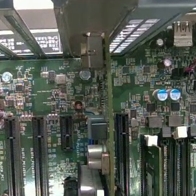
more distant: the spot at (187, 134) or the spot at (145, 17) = The spot at (187, 134)
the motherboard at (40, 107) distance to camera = 18.9 centimetres
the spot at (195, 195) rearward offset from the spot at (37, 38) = 6.9 centimetres
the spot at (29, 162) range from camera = 18.7 centimetres
